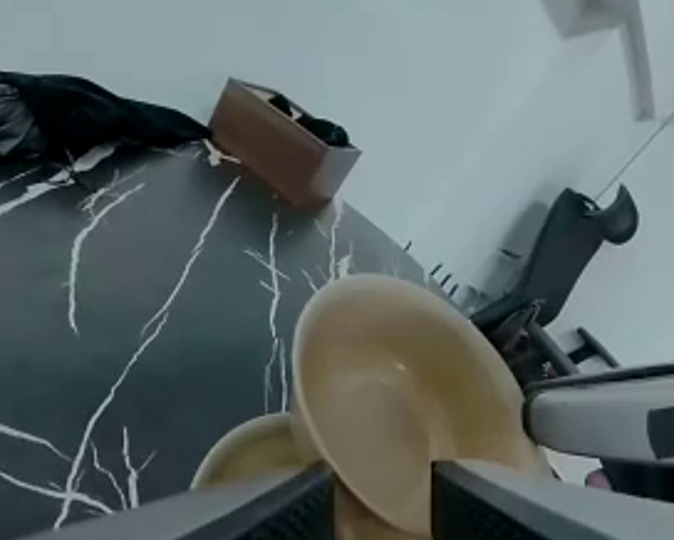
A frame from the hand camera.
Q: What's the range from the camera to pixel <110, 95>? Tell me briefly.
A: The estimated depth of pixel <110, 95> from the camera is 377 mm.
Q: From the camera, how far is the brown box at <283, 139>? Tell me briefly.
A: From the viewpoint of this photo, the brown box at <283, 139> is 507 mm away.
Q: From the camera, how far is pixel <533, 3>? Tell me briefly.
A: Seen from the camera, pixel <533, 3> lies at a depth of 713 mm.
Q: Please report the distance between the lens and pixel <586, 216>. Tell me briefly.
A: The camera is separated from pixel <586, 216> by 1143 mm.
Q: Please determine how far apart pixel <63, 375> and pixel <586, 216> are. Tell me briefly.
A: The estimated distance from pixel <586, 216> to pixel <63, 375> is 1427 mm.
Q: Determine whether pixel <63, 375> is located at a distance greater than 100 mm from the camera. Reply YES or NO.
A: YES
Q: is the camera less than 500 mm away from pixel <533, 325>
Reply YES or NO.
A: NO
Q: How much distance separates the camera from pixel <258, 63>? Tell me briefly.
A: Pixel <258, 63> appears at a camera distance of 565 mm.
